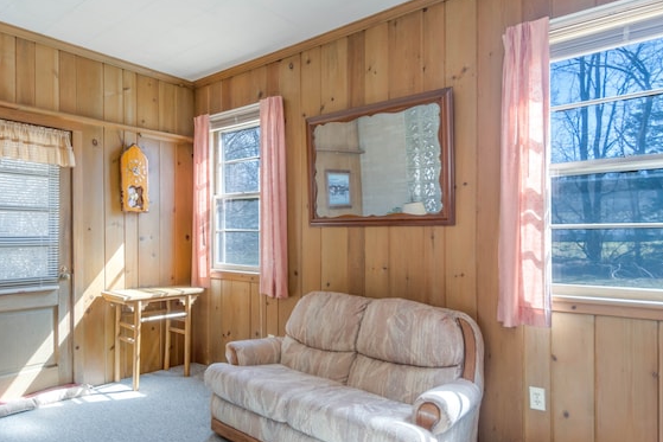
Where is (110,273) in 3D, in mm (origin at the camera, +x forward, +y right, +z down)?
(3724, -1894, 449)

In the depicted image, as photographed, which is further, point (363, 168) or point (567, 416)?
point (363, 168)

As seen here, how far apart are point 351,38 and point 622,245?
2195 mm

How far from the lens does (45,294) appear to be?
131 inches

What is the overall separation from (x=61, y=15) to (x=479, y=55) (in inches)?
110

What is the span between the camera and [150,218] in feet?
13.2

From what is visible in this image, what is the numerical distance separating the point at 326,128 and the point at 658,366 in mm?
2420

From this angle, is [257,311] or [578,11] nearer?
[578,11]

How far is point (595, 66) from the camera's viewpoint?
7.52 feet

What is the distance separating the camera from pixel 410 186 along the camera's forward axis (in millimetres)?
2804

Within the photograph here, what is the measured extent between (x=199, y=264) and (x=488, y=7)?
3.10 m

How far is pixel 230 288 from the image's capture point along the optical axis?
13.0 ft

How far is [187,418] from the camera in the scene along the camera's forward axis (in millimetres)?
2913

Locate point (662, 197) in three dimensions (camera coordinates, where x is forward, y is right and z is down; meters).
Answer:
(2.10, 1.59, -0.11)

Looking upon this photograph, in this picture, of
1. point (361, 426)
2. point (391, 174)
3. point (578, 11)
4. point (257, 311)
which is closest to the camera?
point (361, 426)

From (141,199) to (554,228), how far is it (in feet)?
10.8

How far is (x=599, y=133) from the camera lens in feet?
7.45

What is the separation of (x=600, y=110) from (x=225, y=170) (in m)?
3.07

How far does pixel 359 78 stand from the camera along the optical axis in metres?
3.13

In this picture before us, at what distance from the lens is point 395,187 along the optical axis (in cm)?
288

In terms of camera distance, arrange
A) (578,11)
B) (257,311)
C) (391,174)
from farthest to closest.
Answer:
(257,311), (391,174), (578,11)

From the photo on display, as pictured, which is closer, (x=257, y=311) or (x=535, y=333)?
(x=535, y=333)

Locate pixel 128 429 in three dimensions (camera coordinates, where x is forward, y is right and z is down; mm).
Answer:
(2734, -1284, 1322)
